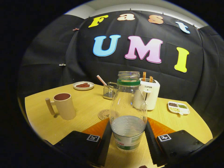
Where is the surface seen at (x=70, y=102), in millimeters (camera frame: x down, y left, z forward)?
(76, 162, 254)

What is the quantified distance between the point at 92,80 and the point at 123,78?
834mm

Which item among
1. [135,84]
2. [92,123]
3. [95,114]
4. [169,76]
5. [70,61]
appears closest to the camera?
[135,84]

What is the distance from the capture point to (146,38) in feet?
1.796

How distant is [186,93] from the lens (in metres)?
0.479

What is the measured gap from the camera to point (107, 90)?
500 millimetres

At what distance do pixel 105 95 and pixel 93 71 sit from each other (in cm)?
47.1

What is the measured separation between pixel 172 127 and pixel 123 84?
31.9cm

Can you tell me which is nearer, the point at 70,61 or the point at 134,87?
the point at 134,87

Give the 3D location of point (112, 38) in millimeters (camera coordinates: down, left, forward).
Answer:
(-553, 23, 677)

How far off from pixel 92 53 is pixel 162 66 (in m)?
0.754

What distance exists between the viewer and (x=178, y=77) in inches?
19.50

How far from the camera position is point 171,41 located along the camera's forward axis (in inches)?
17.72

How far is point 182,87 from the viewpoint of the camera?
490 mm

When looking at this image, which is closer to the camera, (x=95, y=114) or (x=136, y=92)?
(x=136, y=92)

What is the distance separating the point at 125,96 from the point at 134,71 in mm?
602

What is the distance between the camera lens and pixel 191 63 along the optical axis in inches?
15.91

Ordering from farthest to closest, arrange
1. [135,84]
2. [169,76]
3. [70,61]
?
[70,61] > [169,76] > [135,84]

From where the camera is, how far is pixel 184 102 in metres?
0.384

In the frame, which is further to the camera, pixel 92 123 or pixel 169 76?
pixel 169 76

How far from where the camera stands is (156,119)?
0.871 ft

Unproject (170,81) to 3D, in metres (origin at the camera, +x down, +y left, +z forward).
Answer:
(-0.029, -0.511, 0.537)

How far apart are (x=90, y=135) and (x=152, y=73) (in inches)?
26.19
